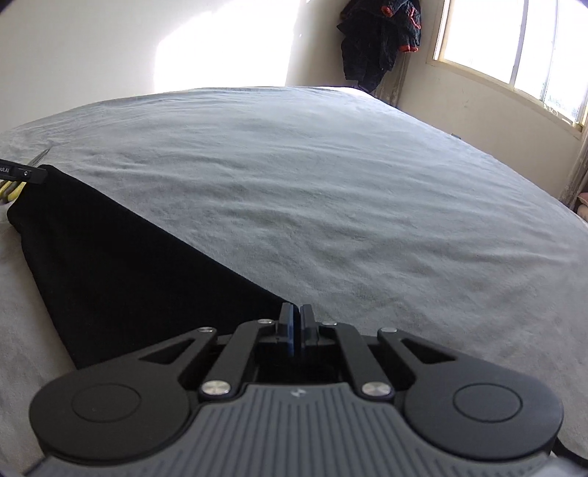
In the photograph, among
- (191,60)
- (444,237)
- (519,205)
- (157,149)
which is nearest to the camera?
(444,237)

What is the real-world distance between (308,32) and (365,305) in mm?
2056

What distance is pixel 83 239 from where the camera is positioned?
176 millimetres

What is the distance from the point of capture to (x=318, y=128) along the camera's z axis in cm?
56.5

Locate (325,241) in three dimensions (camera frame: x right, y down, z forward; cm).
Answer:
(2.6, -0.2, 24.6)

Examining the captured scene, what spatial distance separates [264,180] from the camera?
0.317m

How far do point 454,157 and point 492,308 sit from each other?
0.597 m

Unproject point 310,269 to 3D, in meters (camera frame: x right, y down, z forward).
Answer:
(0.011, 0.021, 0.215)

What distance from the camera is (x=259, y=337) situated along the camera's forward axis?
3.50 inches

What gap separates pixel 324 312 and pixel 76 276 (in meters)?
0.190

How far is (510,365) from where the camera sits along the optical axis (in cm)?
16.0

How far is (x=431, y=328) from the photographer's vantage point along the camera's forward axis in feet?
0.603

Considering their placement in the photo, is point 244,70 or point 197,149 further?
point 244,70

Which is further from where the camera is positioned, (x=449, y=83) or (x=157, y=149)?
(x=449, y=83)

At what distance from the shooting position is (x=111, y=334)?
13.7 centimetres

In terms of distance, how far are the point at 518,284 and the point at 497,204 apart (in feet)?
0.871

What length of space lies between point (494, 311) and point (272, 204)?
0.825 ft

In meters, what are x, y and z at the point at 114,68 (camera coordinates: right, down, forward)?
(-0.878, -0.850, 0.897)

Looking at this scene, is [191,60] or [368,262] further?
[191,60]

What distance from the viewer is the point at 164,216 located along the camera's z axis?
0.237 meters

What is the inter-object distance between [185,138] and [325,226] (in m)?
0.301

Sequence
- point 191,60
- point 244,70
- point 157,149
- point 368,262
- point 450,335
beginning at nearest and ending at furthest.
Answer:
point 450,335, point 368,262, point 157,149, point 191,60, point 244,70

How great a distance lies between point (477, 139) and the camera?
1.660 meters
